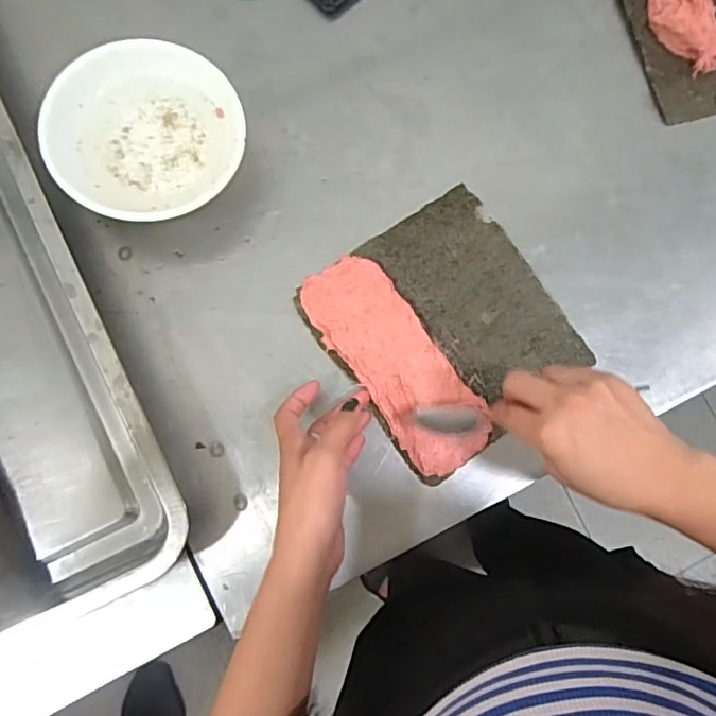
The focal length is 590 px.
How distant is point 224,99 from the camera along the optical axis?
49.7cm

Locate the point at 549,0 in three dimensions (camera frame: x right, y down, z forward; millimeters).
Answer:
(182, -329, 543)

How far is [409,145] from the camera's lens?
525 mm

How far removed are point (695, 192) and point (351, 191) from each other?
0.32 meters

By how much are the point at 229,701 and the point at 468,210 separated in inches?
15.68

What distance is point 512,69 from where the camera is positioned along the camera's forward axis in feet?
1.74

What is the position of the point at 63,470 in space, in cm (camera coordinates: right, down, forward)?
(-21.9, 8.8, 48.0)

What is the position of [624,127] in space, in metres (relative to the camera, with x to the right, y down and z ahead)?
(0.247, -0.210, 0.524)

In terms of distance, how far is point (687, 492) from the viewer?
311 millimetres

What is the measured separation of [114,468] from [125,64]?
1.046ft

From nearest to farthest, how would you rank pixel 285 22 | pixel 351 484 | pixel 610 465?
pixel 610 465
pixel 351 484
pixel 285 22

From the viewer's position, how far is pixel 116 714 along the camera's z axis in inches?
44.98

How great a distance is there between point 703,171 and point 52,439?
603 millimetres

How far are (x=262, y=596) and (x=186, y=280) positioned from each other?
0.27 meters

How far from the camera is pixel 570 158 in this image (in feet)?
1.70

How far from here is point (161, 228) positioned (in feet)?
1.68

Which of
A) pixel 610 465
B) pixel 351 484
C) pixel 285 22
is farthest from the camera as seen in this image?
pixel 285 22

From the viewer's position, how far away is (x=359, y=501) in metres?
0.47

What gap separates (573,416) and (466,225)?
22.8 centimetres

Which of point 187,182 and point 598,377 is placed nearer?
point 598,377

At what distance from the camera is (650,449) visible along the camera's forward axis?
0.32 m

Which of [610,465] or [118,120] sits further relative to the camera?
[118,120]
